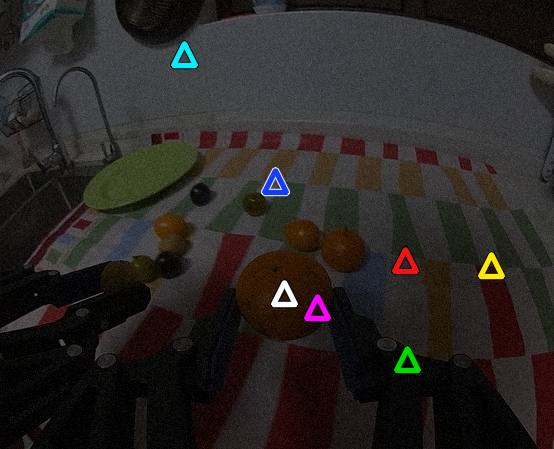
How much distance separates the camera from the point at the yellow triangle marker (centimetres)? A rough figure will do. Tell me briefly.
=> About 21 centimetres from the camera.
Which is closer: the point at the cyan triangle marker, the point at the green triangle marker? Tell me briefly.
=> I'd say the point at the green triangle marker.
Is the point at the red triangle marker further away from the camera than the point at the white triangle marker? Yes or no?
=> yes
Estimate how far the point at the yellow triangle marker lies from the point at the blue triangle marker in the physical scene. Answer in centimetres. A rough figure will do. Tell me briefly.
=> Looks like 30 centimetres.
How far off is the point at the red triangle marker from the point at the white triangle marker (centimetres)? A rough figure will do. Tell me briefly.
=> Just about 19 centimetres.
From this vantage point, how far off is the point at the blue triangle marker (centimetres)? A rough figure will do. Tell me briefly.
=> The point at the blue triangle marker sits about 37 centimetres away.
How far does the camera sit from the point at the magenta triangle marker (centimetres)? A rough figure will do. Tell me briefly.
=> Around 10 centimetres.
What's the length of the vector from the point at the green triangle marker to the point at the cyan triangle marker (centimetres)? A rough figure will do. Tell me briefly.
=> 56 centimetres or so.
